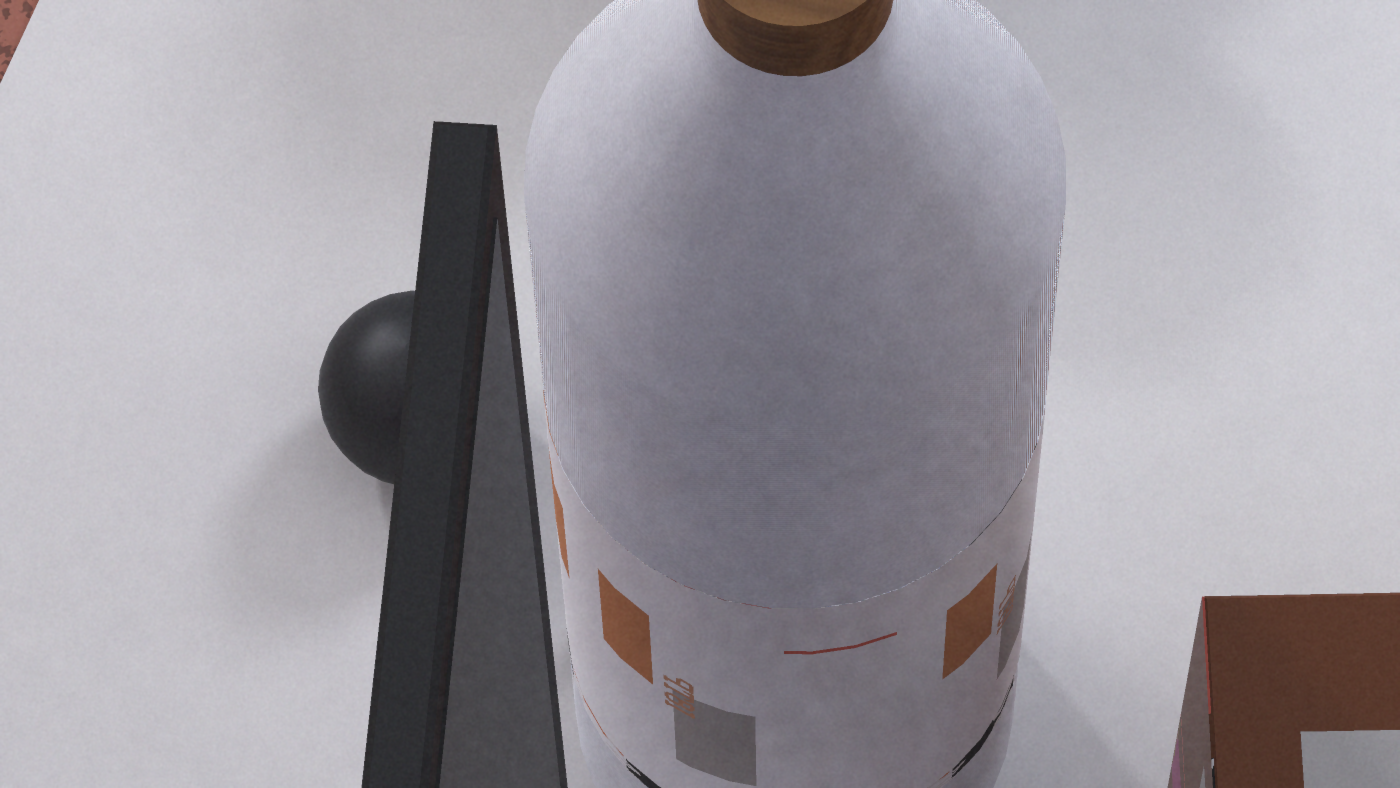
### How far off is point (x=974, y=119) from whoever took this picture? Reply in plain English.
I'd estimate 850 mm.

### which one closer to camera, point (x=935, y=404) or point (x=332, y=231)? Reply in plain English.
Point (x=935, y=404) is nearer the lens.

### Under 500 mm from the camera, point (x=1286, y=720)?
no

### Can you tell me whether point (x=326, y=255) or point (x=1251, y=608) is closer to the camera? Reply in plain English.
Going with point (x=1251, y=608).

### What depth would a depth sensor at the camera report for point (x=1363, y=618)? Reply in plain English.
958 mm or so.

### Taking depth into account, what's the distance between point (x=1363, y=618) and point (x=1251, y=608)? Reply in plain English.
20 mm or so.

